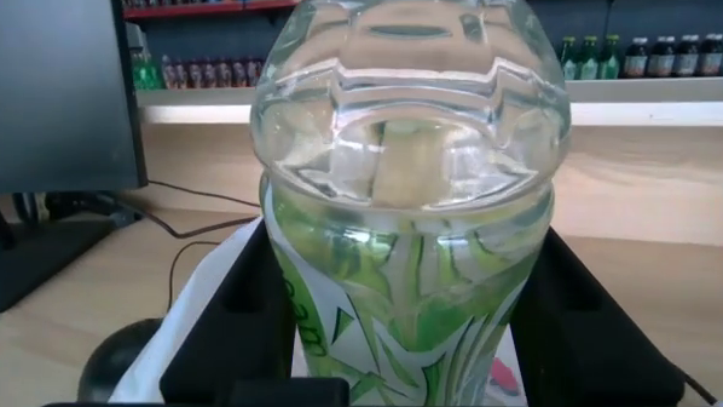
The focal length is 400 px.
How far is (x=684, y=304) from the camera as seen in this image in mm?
342

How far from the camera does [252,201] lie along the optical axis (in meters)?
0.550

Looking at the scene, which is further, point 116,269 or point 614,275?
point 116,269

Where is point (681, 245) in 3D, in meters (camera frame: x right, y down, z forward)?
(0.352, 0.046, 0.426)

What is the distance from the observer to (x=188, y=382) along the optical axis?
6.6cm

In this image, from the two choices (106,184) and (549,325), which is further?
(106,184)

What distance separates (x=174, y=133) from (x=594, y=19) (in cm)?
169.8

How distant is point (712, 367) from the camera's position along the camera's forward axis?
0.925 ft

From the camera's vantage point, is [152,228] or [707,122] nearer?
[707,122]

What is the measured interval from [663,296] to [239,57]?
75.55 inches

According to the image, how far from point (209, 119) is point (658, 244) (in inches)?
19.66

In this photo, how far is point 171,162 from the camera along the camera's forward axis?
56.0cm

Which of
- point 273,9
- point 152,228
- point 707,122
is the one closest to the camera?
point 707,122

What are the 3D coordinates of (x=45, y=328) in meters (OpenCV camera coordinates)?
(-0.293, 0.116, 0.371)

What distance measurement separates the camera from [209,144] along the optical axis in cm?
53.3

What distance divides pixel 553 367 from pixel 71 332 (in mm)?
424

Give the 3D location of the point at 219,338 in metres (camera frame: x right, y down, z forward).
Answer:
(-0.026, 0.025, 0.073)

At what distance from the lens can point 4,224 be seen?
0.487 metres

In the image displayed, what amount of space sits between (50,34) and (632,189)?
60.7 cm

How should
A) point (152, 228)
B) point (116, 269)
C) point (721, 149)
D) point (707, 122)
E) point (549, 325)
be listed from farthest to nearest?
point (152, 228), point (116, 269), point (721, 149), point (707, 122), point (549, 325)

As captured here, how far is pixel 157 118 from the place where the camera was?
1.358 feet

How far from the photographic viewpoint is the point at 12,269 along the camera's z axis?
0.452 metres

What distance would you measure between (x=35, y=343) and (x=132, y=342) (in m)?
0.127
